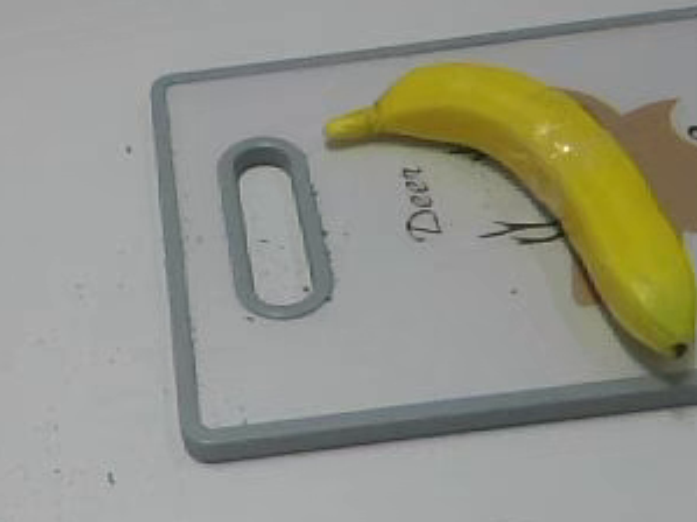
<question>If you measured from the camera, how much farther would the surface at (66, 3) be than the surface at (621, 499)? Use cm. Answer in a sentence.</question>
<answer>Depth difference is 20.8 centimeters.</answer>
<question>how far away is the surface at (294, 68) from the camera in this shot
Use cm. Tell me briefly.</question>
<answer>Looks like 56.0 centimeters.</answer>
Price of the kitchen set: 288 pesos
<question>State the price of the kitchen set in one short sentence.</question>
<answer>The kitchen set costs 288 pesos.</answer>
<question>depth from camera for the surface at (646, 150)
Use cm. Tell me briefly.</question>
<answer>Approximately 51.7 centimeters.</answer>
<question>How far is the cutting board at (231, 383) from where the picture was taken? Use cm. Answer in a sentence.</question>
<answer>It's roughly 42.7 centimeters from the lens.</answer>
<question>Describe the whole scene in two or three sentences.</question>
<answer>A yellow banana, possibly an imitation one, lies on a white board with a grey rim and a handle slot. The board has a printed brown picture and some dark lettering, partly covered by the banana. It rests on a pale surface dotted with small dark specks.</answer>
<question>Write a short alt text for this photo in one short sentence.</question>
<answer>A yellow banana on a white board with a grey edge.</answer>
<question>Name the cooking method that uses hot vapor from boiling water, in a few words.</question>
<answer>Steaming</answer>
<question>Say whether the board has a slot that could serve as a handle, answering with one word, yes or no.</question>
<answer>Yes</answer>
